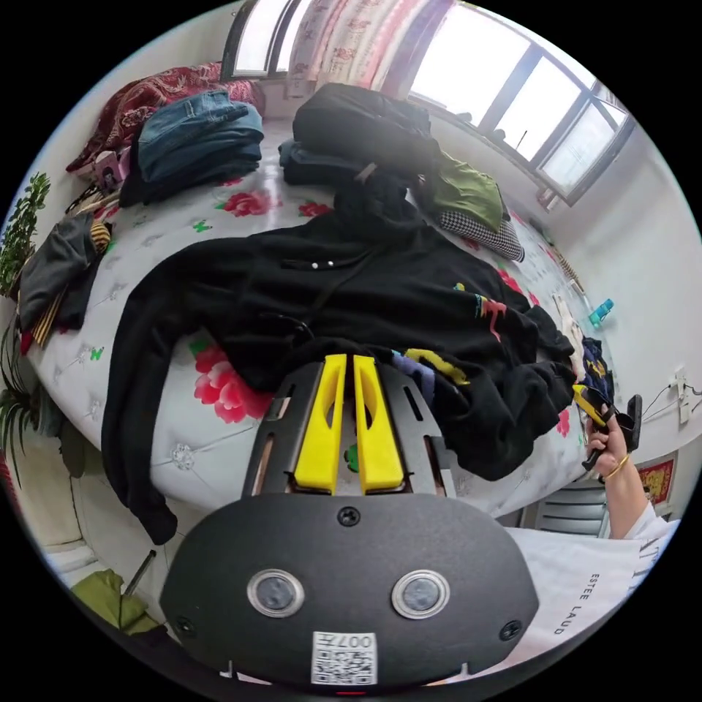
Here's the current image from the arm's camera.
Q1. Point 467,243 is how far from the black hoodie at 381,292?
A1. 467 millimetres.

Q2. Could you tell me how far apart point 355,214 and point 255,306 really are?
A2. 259 millimetres.

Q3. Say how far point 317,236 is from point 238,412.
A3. 322 millimetres.

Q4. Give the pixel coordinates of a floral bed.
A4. 183,431

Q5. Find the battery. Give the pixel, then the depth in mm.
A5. The camera can't see the battery from here.

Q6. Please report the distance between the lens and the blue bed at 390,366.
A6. I can't see the blue bed here.

